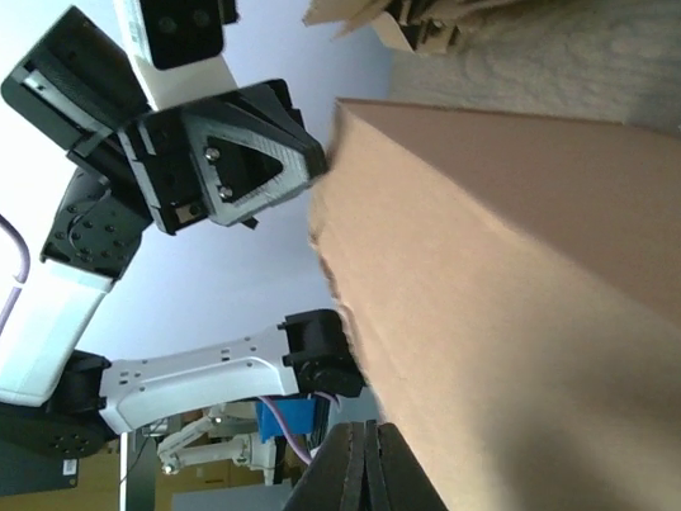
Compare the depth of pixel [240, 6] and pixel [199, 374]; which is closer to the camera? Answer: pixel [199, 374]
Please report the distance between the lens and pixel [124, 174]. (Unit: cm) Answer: about 35.0 cm
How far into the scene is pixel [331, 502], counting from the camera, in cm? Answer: about 6.3 cm
